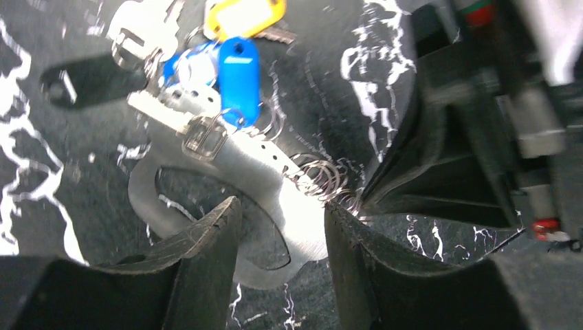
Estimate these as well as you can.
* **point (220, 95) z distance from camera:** 16.6 cm
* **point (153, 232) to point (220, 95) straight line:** 8.6 cm
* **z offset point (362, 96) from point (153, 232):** 3.5 cm
